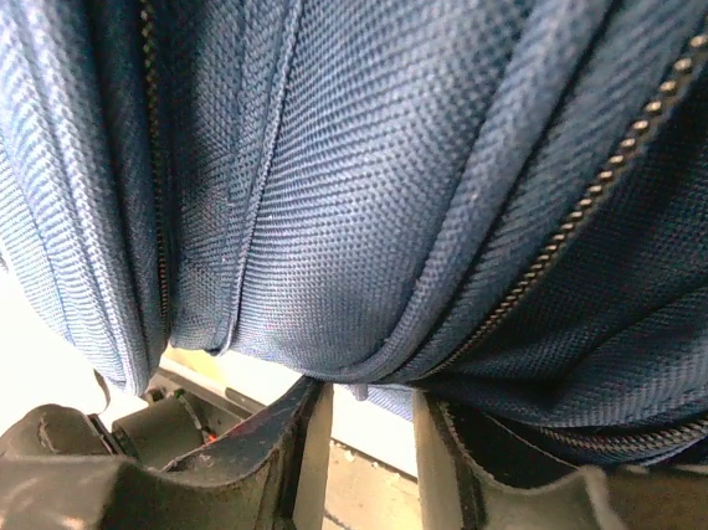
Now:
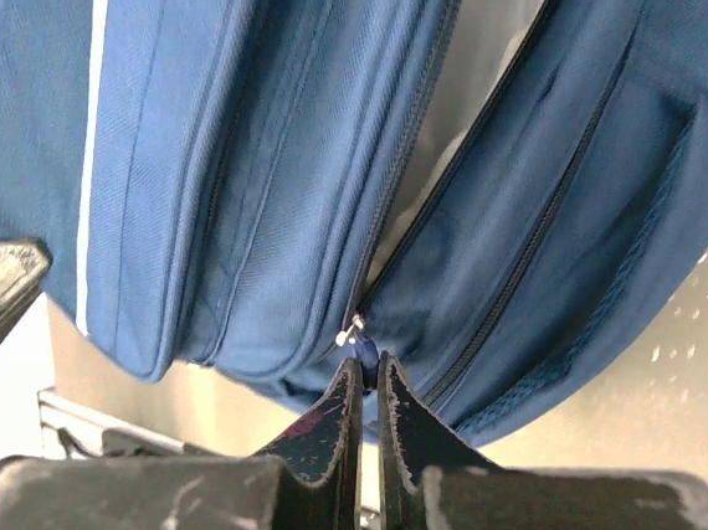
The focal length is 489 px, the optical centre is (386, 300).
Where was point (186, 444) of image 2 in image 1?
[228, 389]
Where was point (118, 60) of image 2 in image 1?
out of view
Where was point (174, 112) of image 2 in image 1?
out of view
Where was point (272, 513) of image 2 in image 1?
on the gripper
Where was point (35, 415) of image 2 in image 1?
hidden
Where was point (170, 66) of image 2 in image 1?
out of view
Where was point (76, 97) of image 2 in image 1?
out of view
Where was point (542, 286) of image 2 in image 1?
out of view
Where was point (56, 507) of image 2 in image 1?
on the gripper
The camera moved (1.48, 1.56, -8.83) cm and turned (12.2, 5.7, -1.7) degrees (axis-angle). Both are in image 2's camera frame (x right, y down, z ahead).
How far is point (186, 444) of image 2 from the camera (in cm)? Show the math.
Same point in image 1: (228, 389)
Lens distortion: small
With the camera's turn undone = (228, 389) rotated by (-12.2, -5.7, 1.7) degrees = (155, 503)
Shift in y = 503 - 444 = 59 px
Pixels from centre = 503 - 300 = 203 px
Depth = (focal length × move down - pixels from centre × move ahead) / shift = (489 × 1.56 - 203 × (-8.83)) / 59 = (762.84 - (-1792.49)) / 59 = 2555.33 / 59 = 43.3 cm
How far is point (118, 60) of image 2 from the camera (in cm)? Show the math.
Same point in image 1: out of view, so can't triangulate
Depth ≈ 13.4 cm
